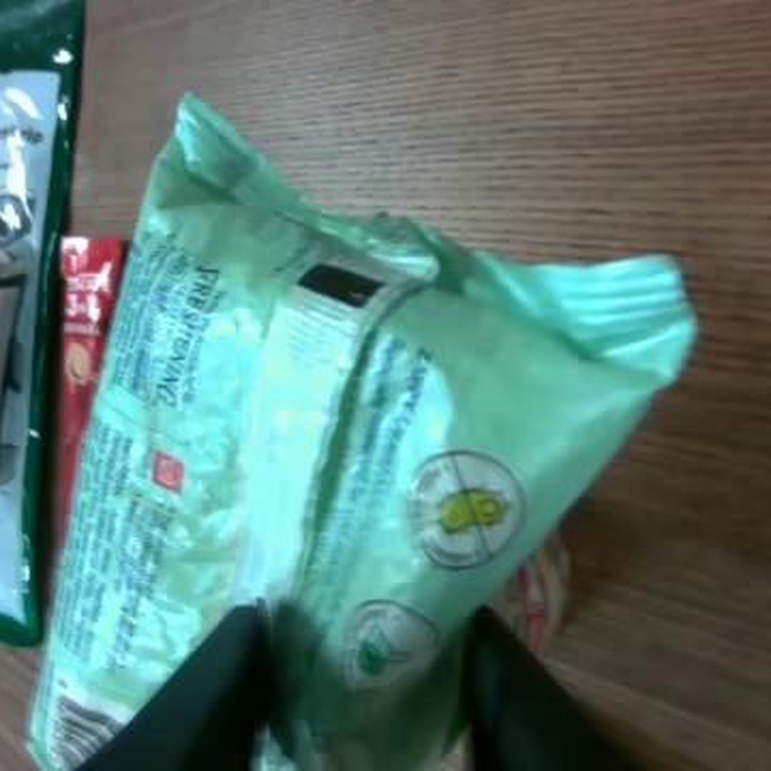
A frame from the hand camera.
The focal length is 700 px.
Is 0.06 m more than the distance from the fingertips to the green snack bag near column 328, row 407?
yes
